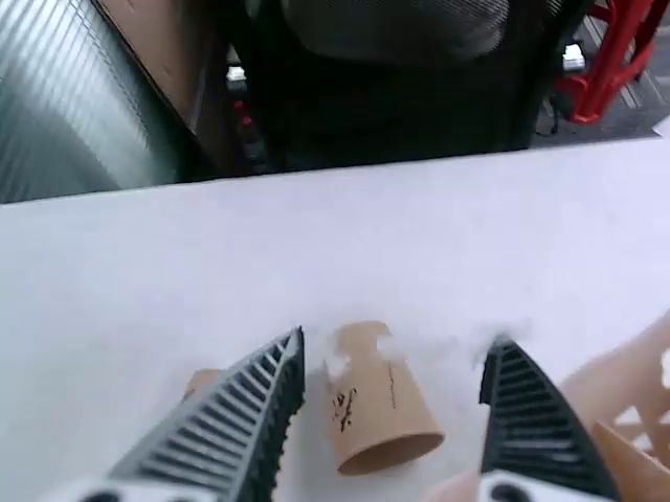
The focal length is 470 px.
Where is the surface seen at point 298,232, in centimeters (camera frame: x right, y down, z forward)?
(-2.1, -1.0, 39.3)

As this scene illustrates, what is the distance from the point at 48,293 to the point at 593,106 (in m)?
1.070

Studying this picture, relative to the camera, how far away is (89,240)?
40.7cm

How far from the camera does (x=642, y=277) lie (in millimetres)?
350

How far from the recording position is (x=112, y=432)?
0.345m

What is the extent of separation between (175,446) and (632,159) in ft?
1.395

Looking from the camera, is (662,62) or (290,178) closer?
(290,178)

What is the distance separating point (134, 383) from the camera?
360 mm

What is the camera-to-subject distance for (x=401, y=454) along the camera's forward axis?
1.029ft

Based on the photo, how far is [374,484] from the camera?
31.5cm

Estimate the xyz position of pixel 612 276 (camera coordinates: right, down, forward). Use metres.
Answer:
(0.213, 0.023, 0.353)

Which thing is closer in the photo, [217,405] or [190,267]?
[217,405]

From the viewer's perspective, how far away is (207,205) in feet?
1.351

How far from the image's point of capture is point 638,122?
110.7cm

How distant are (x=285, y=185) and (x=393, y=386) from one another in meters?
0.200

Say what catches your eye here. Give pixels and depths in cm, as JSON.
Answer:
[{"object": "brown cup", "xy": [378, 413], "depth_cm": 27.0}]

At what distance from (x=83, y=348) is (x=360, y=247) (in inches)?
9.13

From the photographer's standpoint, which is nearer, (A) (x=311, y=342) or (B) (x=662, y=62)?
(A) (x=311, y=342)
